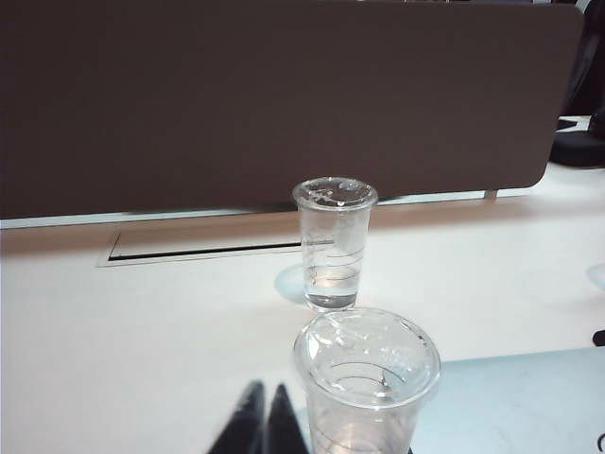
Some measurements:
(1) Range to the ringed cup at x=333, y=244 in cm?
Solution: 48.5 cm
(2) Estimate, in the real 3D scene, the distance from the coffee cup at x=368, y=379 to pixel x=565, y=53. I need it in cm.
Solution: 73.3 cm
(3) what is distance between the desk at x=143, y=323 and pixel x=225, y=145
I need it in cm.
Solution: 31.4 cm
